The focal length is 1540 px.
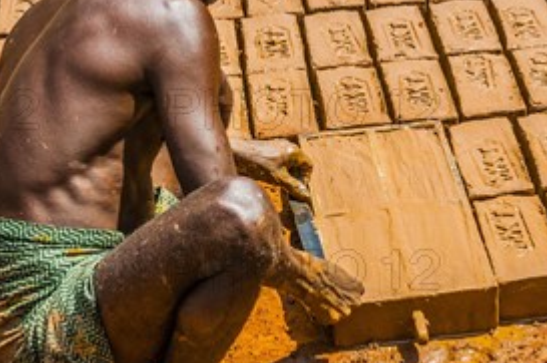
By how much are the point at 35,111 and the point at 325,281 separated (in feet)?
2.61

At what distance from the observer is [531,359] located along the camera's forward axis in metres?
4.08

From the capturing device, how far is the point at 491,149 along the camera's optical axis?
15.4 ft

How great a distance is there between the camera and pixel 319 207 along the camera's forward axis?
445cm

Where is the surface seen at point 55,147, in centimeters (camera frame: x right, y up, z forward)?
(-48, 8, 345)

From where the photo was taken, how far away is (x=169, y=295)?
3324 millimetres

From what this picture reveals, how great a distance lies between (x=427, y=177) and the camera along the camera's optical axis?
4.56 metres

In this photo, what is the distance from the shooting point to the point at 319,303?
3676 mm

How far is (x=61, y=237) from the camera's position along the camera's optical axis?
350cm

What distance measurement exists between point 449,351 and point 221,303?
1044mm

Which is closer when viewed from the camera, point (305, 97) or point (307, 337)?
point (307, 337)

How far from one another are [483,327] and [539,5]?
152cm

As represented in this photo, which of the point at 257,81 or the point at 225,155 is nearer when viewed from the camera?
the point at 225,155

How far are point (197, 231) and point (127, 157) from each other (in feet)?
1.32

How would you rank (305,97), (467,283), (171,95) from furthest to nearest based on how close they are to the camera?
1. (305,97)
2. (467,283)
3. (171,95)

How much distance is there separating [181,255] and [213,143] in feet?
0.86

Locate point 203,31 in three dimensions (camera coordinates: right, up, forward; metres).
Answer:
(-0.15, 0.33, 3.40)

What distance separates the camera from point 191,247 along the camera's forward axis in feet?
10.7

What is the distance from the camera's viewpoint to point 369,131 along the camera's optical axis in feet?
15.5

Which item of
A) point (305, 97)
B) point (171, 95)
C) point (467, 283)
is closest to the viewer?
point (171, 95)

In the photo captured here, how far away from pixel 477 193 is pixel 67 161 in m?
1.50

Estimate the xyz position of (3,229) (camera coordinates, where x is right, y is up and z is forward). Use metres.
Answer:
(-0.61, -0.11, 3.51)

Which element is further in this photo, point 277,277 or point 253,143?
point 253,143
